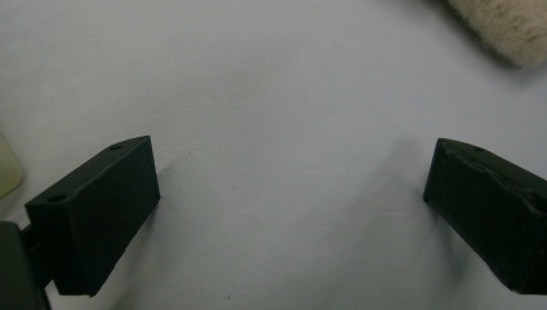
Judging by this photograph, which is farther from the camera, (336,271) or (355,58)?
(355,58)

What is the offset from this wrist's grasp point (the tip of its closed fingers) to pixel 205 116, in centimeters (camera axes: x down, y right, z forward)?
(-1.1, -3.2, 0.3)

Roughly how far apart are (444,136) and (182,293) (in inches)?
4.35

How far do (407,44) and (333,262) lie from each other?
10.5 cm

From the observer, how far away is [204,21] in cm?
13.3

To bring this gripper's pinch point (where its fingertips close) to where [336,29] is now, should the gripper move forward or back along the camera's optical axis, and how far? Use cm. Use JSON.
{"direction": "forward", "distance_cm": 2.6}

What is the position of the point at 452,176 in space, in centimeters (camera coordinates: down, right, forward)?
(0.6, 4.8, 7.4)

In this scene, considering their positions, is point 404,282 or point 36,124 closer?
point 404,282

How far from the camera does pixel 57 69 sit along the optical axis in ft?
0.39

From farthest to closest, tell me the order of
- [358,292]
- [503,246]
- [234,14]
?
[234,14], [358,292], [503,246]

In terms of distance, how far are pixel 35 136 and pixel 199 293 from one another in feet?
0.28

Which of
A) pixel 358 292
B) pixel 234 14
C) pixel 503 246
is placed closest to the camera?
pixel 503 246

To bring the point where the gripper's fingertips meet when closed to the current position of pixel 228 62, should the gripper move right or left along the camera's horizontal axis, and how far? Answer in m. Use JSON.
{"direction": "left", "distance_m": 0.024}

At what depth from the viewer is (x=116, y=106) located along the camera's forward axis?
112 millimetres

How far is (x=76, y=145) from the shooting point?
10.5 centimetres

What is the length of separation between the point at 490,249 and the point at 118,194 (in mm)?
89

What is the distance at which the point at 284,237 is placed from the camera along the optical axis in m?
0.09

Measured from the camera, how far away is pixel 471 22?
0.424ft

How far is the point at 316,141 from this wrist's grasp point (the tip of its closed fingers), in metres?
0.01

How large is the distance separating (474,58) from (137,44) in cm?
15.5

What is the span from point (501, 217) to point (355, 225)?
0.136ft

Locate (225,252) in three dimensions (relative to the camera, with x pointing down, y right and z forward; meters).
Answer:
(0.031, -0.016, 0.090)

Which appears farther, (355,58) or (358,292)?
(355,58)

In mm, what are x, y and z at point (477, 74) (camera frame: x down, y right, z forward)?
(-36, 92, 125)

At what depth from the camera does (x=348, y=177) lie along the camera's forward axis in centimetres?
10.2

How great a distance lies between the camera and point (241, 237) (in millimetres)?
92

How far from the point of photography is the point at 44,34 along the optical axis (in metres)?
0.13
